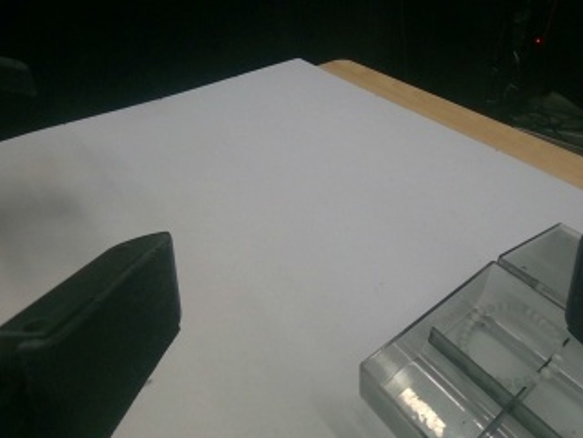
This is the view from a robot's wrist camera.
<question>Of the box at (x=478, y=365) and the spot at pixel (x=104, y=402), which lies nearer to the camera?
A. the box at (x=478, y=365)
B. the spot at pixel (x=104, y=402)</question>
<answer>B.</answer>
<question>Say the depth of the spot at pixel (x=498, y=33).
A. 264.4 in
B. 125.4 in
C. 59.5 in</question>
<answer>C.</answer>
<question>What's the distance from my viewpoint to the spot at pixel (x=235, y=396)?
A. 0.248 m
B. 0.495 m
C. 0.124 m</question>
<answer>A.</answer>
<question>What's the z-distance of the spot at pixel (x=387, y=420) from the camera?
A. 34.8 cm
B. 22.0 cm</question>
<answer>B.</answer>
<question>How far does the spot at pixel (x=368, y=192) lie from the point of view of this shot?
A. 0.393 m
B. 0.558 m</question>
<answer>A.</answer>
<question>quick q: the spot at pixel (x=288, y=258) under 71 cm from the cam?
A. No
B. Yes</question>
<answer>B.</answer>
